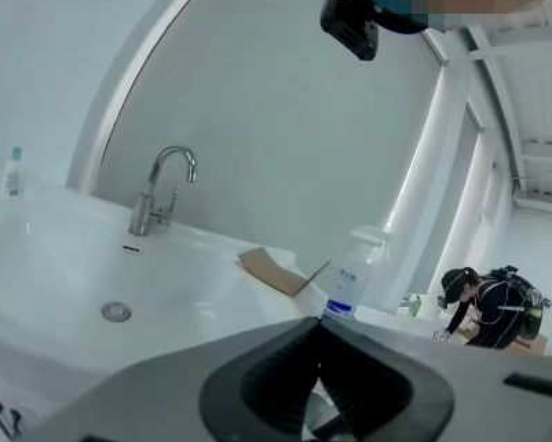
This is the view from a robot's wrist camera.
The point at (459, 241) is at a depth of 170 cm.
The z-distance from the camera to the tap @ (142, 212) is 55 cm.
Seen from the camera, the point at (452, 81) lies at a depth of 115 cm.
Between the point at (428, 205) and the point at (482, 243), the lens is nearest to the point at (428, 205).
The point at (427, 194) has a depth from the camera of 117 cm.
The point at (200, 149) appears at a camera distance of 81 cm.
